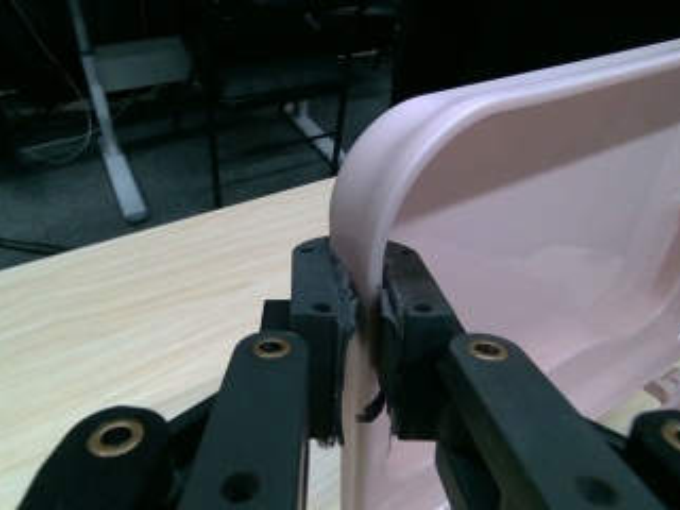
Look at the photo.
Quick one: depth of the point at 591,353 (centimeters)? 24.3cm
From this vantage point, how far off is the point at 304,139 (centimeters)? 180.4cm
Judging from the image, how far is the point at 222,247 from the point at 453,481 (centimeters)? 41.1cm
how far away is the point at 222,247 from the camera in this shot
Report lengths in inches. 17.9in
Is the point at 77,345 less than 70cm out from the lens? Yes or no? Yes
